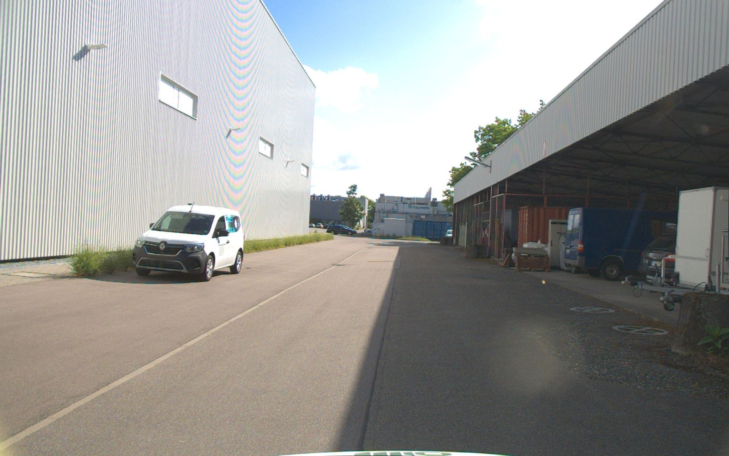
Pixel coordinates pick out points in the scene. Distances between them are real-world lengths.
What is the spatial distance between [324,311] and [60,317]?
4325mm

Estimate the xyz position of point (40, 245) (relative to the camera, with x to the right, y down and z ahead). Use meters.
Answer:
(-8.74, 0.53, 16.25)

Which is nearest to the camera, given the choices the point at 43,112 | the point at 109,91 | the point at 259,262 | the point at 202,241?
the point at 202,241

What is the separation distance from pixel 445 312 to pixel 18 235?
10.9 m

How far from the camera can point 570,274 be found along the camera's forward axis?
2184 cm

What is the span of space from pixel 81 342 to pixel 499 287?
11.3 metres

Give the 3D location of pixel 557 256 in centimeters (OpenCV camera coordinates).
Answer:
(757, 124, 2488)

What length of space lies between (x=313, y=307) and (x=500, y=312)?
3512mm

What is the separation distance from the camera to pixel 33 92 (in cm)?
1556

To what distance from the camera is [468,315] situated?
10.9m

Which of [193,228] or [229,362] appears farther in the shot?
[193,228]

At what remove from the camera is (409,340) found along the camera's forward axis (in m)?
8.40

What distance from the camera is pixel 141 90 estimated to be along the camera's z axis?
21.8 metres

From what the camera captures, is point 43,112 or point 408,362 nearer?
point 408,362

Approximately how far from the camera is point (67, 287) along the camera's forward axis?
12.4 metres

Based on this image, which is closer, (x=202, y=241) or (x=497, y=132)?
(x=202, y=241)

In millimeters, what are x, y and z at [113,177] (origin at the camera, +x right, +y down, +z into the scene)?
(-8411, -1451, 20069)

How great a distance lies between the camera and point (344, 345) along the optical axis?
803 centimetres

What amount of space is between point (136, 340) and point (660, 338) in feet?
24.0

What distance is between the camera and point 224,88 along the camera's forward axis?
103ft

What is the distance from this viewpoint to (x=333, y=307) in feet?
38.6

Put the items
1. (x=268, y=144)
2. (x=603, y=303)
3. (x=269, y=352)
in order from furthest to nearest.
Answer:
(x=268, y=144), (x=603, y=303), (x=269, y=352)

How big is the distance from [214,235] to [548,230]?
16967mm
